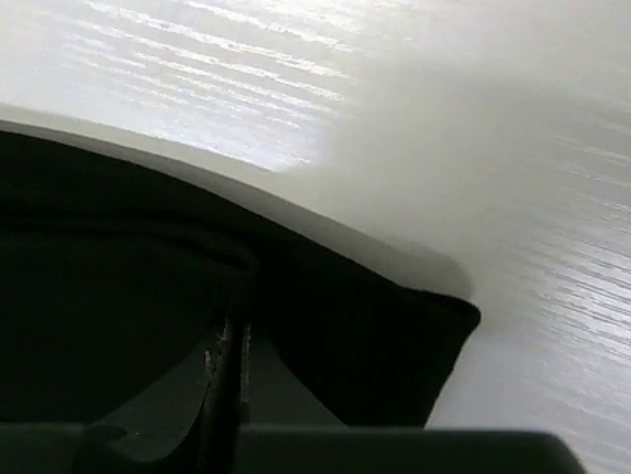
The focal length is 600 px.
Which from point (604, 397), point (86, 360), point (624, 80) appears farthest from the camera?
point (86, 360)

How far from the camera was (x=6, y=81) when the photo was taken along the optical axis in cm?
14.4

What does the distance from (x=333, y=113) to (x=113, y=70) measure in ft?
0.17

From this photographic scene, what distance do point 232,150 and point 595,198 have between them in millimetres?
77

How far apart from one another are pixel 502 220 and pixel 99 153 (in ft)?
0.32

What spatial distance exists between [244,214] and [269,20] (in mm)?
46

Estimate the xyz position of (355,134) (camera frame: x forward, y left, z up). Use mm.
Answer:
(130, -8, 22)

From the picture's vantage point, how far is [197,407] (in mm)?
85

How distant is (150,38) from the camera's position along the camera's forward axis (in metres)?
0.13

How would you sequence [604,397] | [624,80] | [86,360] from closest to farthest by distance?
1. [624,80]
2. [604,397]
3. [86,360]

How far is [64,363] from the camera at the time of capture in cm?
16.7

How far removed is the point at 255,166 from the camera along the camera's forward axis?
13.9 cm

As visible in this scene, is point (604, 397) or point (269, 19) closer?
point (269, 19)

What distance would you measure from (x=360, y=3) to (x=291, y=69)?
0.75 inches

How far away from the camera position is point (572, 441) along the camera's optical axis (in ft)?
0.50

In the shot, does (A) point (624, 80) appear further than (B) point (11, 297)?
No

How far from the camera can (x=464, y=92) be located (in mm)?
121

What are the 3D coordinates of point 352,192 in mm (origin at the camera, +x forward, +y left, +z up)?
(136, -8, 10)

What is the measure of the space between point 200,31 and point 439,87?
5.2 cm

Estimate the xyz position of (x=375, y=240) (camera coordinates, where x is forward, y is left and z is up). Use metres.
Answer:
(0.140, -0.014, -0.001)

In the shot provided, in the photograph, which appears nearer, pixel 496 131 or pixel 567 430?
pixel 496 131

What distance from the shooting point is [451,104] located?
0.12 meters

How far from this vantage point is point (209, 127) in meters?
0.14
